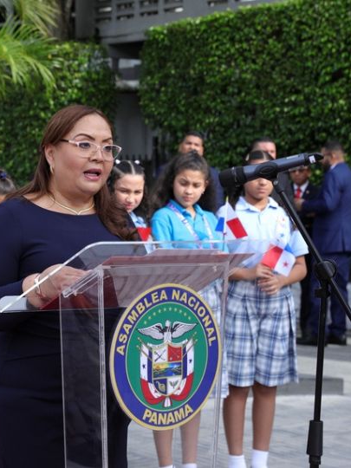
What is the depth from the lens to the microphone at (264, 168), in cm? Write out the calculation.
Edges: (219, 179), (322, 157)
Actual size parallel to the image plane ≈ 40.3 cm
Size in the image = √((322 - 219)² + (179 - 157)²) = 105 px
Focal length ≈ 1140 px
Distance = focal length · actual size / size in the image = 1140 · 40.3 / 105 = 437.5 cm
